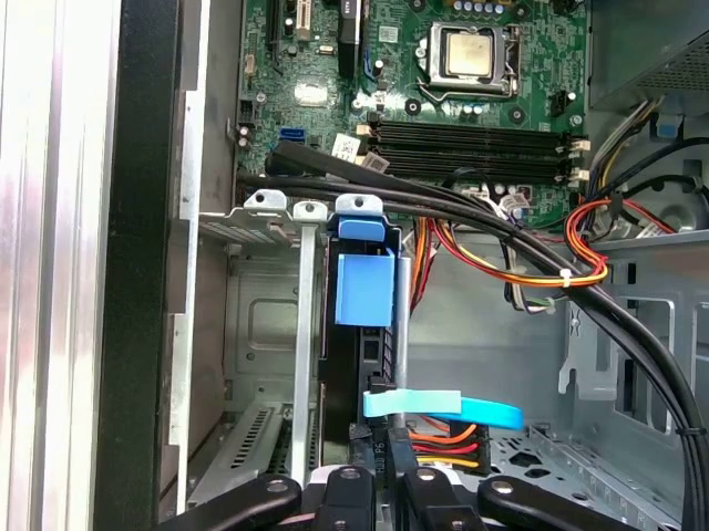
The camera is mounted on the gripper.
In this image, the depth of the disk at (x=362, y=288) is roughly 16 cm.
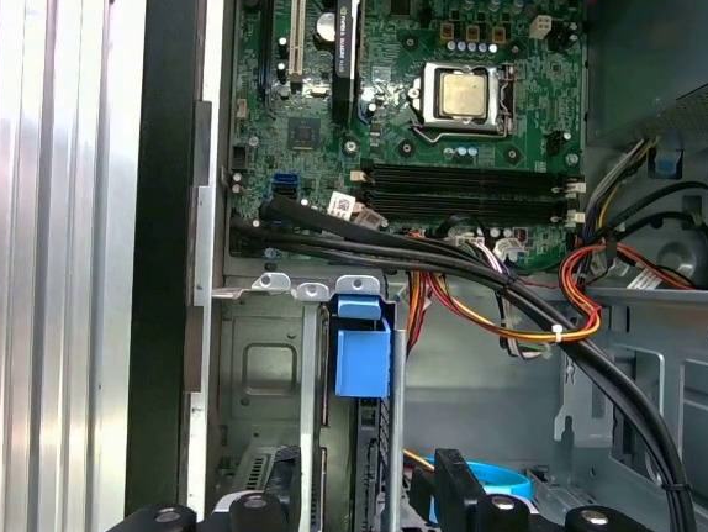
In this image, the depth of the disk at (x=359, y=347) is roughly 19 cm.
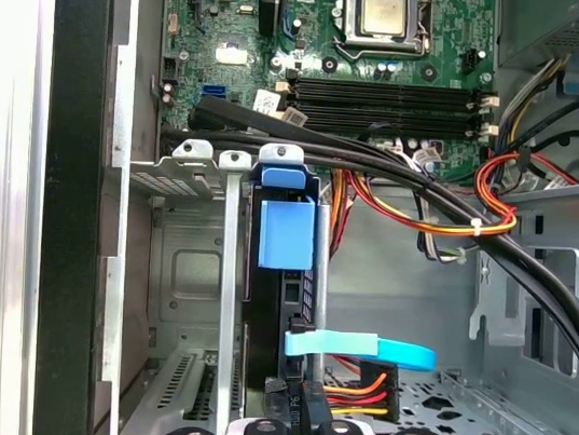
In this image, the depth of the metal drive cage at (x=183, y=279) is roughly 31 cm.
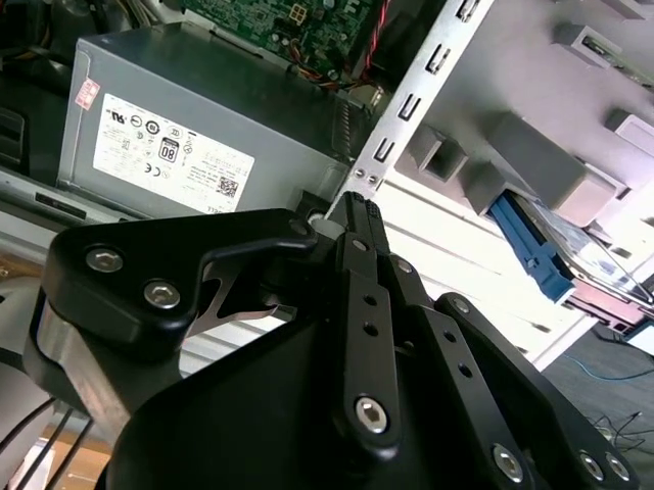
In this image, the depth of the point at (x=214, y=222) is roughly 10 cm.
